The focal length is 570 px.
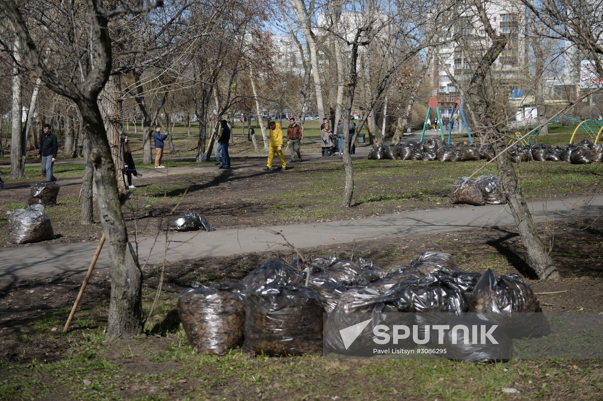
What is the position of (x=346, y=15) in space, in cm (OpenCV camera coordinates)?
(103, -424, 1314)

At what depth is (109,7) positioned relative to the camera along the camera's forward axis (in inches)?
440

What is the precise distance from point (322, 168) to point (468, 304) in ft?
60.0

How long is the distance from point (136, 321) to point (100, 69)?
7.61ft

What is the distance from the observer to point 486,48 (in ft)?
25.6

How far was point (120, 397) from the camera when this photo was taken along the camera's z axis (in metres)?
4.21

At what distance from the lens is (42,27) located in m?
12.5

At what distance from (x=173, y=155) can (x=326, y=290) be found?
32.1 metres

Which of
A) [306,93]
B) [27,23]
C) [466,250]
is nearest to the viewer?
[466,250]

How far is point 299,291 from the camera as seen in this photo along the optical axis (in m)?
4.84

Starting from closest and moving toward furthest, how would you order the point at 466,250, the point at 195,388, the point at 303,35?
the point at 195,388
the point at 466,250
the point at 303,35

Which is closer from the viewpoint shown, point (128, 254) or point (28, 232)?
point (128, 254)

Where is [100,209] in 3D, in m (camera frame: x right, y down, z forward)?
(-1.80, 0.08, 5.13)

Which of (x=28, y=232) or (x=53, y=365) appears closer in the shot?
(x=53, y=365)

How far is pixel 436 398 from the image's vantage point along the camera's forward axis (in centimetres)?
409

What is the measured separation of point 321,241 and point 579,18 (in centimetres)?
494

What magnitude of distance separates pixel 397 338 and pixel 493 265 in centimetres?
370

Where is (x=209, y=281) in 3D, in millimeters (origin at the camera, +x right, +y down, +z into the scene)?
(-1180, 1031, 7328)

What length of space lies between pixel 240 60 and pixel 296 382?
25854 millimetres

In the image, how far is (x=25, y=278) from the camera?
7543 mm

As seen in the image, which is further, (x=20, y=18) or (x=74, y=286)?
(x=74, y=286)

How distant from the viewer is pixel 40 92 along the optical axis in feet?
87.1

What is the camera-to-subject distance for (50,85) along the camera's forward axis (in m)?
4.71
